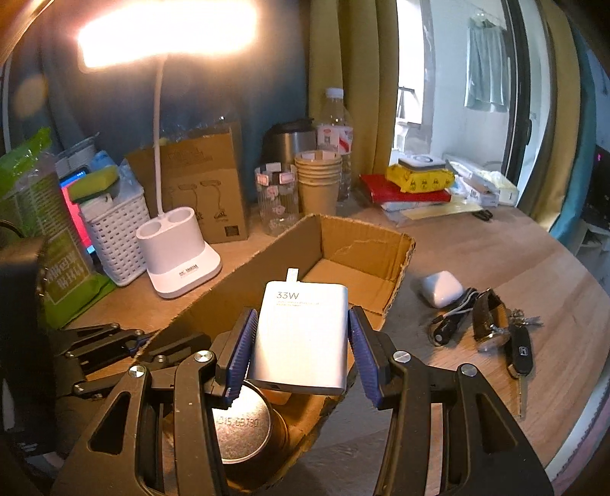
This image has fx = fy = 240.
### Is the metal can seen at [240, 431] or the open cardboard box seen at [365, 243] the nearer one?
The metal can

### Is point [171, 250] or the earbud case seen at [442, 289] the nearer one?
The earbud case seen at [442, 289]

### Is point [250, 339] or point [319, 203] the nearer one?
Point [250, 339]

